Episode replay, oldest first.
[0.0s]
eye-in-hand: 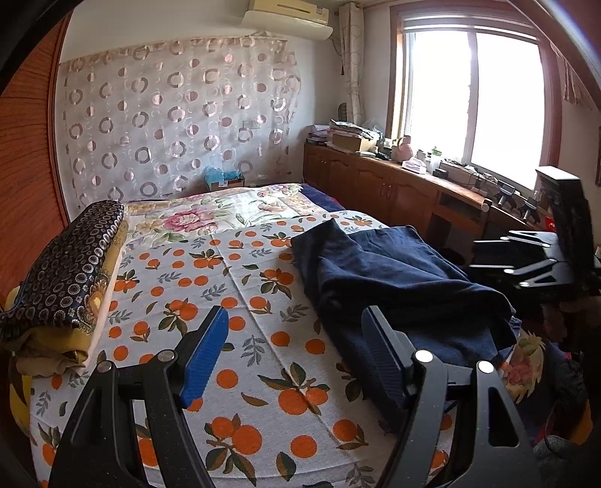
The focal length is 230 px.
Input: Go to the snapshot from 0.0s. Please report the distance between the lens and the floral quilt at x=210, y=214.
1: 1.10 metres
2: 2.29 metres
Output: 1
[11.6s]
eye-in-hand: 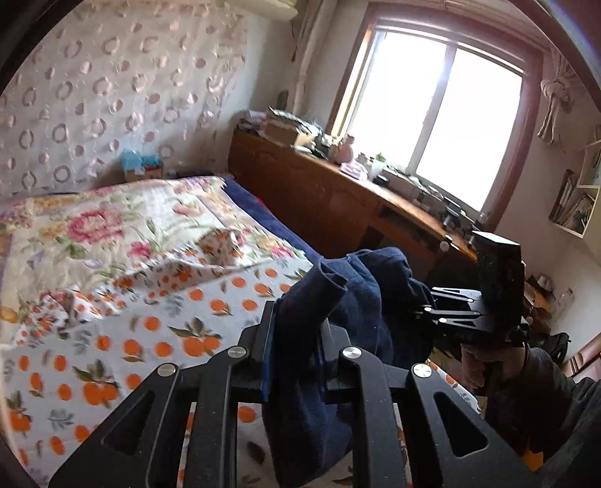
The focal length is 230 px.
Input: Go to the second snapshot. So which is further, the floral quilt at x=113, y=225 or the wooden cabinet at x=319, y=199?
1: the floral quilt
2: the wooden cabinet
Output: 2
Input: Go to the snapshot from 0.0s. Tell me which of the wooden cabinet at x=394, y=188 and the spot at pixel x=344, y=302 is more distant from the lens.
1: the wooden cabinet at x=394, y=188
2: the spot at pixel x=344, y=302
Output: 1
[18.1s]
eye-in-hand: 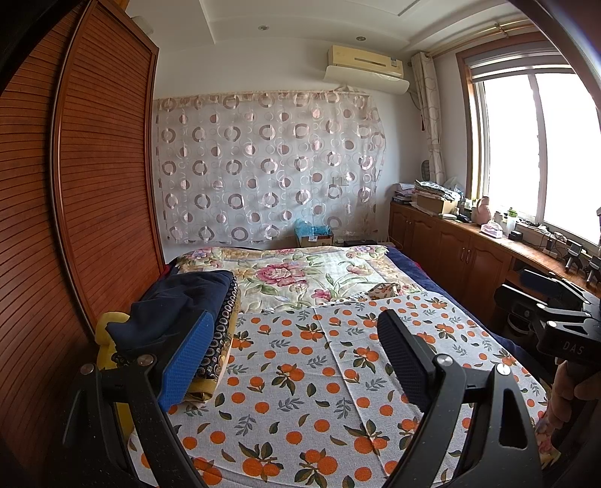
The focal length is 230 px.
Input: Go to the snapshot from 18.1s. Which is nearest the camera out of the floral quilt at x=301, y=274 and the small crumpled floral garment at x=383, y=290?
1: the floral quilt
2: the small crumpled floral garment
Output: 2
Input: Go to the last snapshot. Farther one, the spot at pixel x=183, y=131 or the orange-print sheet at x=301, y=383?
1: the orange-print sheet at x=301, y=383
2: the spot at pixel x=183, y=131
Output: 2
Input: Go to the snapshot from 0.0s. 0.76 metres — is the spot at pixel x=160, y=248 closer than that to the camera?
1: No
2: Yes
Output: 2
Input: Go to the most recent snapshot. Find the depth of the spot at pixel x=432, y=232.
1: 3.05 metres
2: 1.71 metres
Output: 2
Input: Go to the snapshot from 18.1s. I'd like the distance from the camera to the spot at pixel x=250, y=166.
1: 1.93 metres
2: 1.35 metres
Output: 1
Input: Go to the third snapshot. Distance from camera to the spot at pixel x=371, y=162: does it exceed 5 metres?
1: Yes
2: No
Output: 2
